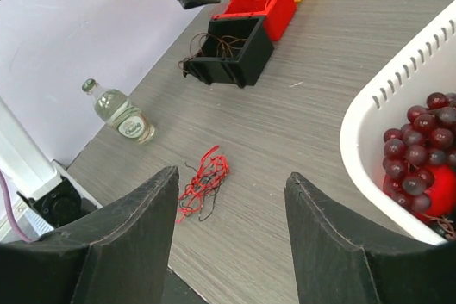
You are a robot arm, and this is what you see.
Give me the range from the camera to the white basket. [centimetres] Roughly 37.1 cm
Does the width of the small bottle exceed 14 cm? No
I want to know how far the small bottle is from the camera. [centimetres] Roughly 63.0 cm
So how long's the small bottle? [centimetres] Roughly 16.7 cm
